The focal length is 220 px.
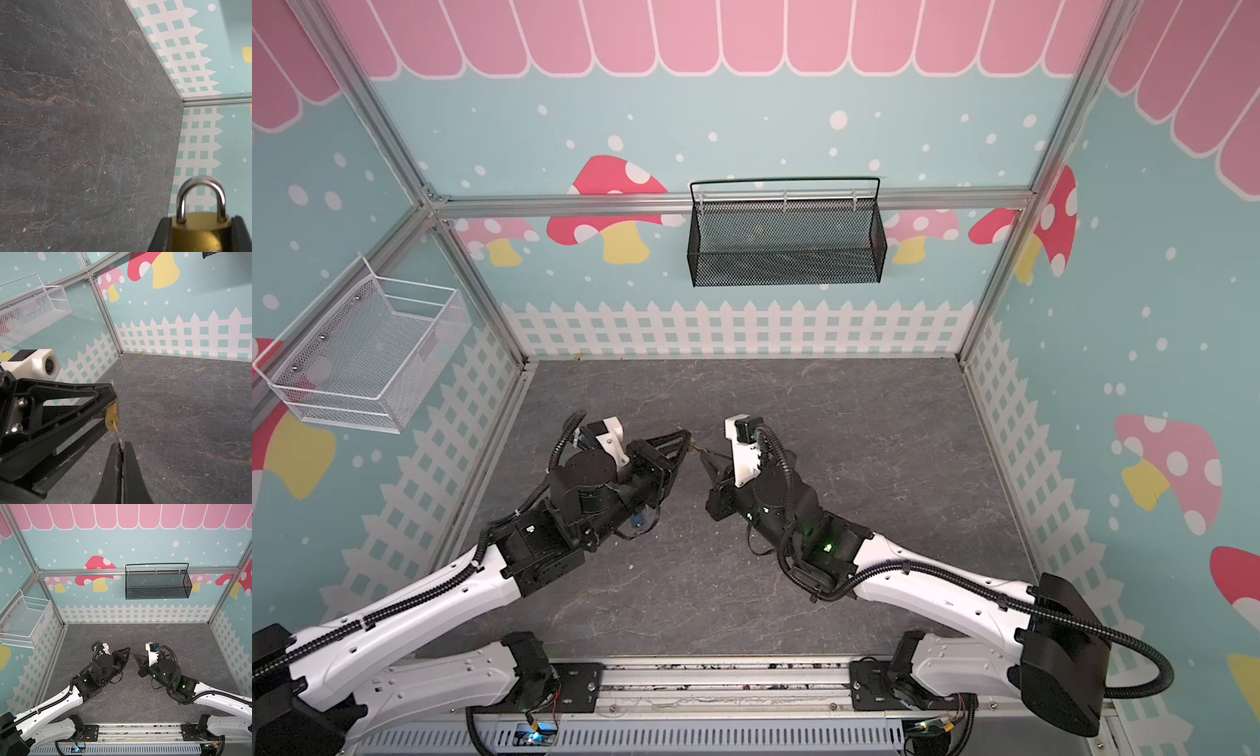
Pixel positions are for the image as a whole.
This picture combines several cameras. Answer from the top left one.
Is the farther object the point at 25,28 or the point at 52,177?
the point at 52,177

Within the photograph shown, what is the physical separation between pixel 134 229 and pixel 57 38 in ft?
1.406

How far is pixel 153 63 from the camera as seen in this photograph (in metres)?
0.667

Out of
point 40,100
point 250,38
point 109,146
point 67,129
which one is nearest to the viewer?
point 40,100

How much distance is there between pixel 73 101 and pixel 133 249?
0.363 meters

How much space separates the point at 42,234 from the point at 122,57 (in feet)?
1.148

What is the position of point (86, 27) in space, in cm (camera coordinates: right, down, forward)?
(-6.9, -17.6, 45.1)

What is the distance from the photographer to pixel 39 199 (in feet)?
1.251

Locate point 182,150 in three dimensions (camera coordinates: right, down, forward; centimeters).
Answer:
(22.0, 8.8, 85.2)

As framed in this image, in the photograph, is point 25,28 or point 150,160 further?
point 150,160

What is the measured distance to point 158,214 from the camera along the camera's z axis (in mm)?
680

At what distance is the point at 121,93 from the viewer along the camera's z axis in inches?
21.07

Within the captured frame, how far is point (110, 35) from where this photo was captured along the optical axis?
505 millimetres

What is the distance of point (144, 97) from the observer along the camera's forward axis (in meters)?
0.621

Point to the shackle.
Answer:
[200,199]

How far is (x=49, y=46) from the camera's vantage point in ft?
1.284

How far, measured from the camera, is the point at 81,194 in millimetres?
446

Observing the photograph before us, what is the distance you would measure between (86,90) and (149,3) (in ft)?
0.997
